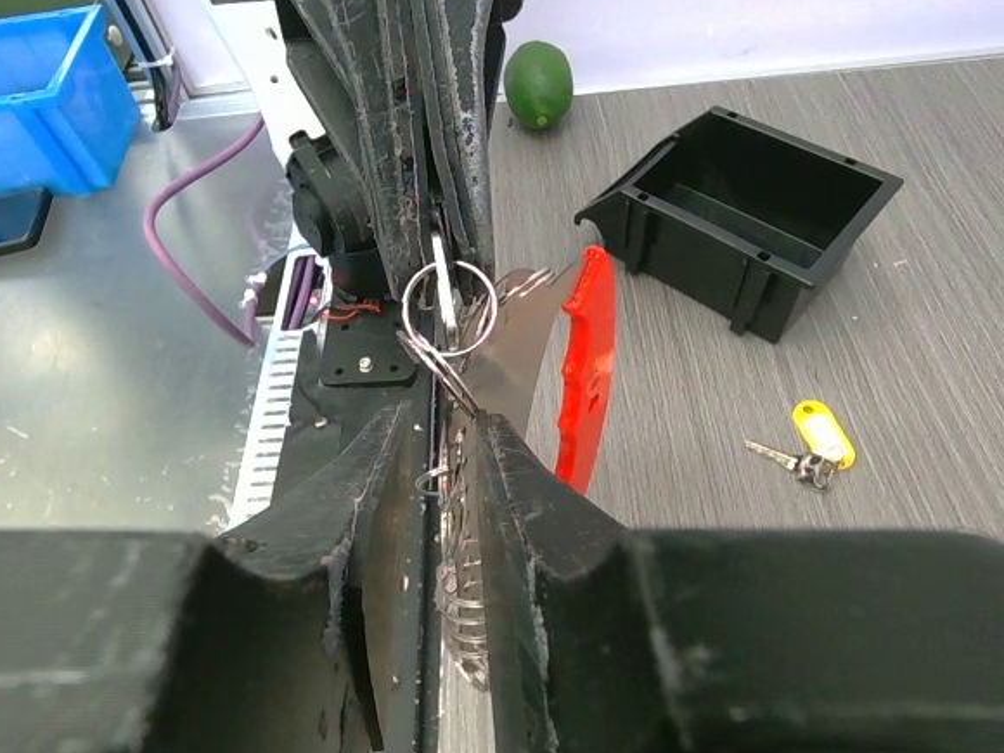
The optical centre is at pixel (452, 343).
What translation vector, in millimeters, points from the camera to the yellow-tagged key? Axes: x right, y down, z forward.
230, 59, 416

